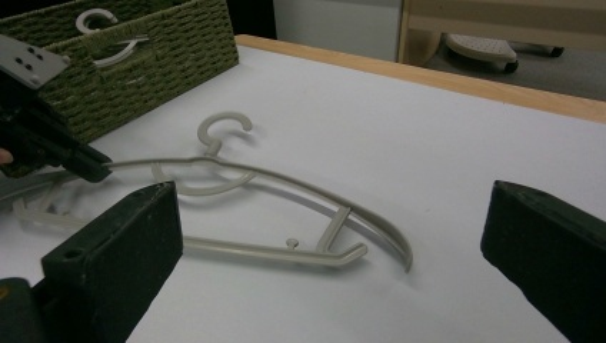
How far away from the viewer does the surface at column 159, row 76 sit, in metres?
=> 0.459 m.
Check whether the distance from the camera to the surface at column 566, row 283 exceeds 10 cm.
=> No.
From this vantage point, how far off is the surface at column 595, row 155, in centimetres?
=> 30.9 cm.
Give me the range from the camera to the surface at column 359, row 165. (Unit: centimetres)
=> 33.1 cm.
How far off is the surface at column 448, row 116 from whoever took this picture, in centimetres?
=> 38.1 cm.
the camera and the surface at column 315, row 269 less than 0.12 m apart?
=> No.
